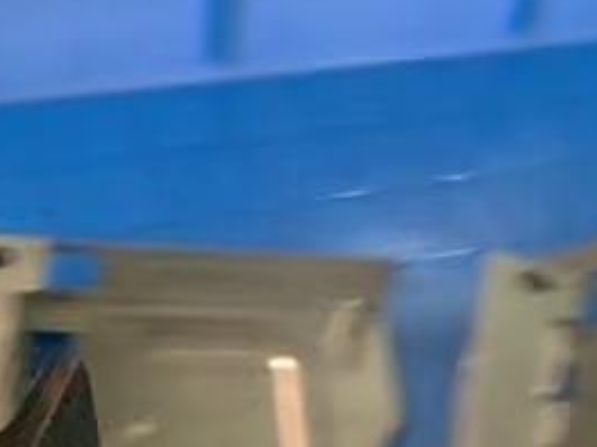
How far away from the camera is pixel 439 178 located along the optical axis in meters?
0.339

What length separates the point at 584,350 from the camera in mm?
270

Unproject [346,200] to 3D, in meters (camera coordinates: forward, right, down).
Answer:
(0.324, 0.016, -0.007)

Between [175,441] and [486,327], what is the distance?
8.2 centimetres

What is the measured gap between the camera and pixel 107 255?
0.260 meters

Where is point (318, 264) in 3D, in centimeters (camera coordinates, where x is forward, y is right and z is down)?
(26.9, 0.6, 1.2)

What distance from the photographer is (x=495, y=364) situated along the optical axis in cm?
23.6

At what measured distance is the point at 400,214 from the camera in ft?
1.054

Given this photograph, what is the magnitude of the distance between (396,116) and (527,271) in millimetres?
119

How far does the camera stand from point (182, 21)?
1.121 ft

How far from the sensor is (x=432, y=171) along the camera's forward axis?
34.1 centimetres

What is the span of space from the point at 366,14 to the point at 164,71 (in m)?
0.078

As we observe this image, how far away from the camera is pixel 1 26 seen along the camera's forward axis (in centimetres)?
31.9

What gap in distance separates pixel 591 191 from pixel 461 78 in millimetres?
75

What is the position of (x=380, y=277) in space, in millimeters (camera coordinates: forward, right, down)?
(272, 23, 15)

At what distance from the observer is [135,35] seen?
33.8 cm

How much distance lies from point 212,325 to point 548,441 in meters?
0.093
